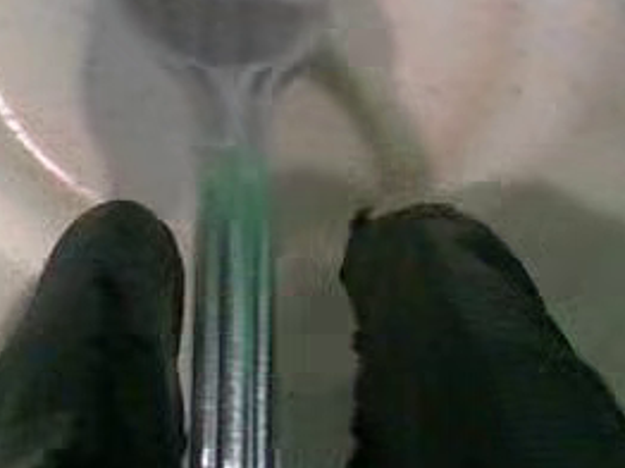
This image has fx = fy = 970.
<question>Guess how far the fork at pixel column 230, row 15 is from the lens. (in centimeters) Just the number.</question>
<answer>11.9</answer>
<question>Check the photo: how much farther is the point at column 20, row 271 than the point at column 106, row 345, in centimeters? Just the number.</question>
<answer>4.1</answer>
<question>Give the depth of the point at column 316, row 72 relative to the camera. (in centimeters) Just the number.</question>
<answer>12.4</answer>
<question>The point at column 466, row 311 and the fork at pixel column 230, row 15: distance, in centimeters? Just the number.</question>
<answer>5.8</answer>
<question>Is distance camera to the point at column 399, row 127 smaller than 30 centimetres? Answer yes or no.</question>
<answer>yes</answer>
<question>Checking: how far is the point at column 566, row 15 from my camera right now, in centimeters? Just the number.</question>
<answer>12.4</answer>
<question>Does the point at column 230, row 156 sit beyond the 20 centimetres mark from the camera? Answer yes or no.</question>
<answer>no</answer>
